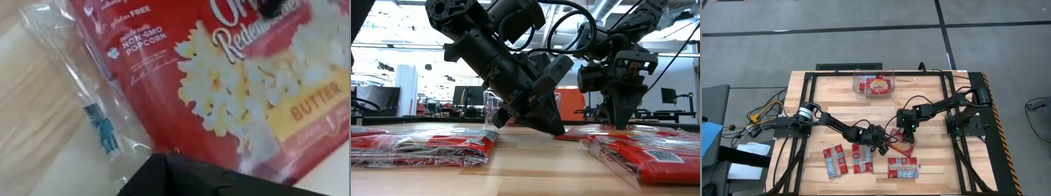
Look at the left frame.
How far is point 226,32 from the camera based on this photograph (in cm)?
13.2

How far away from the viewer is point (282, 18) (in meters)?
0.15

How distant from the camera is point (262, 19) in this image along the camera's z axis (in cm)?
14.2

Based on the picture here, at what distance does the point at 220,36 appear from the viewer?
13.0 centimetres

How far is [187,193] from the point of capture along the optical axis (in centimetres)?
7.8

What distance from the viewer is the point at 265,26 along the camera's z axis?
14.1 cm
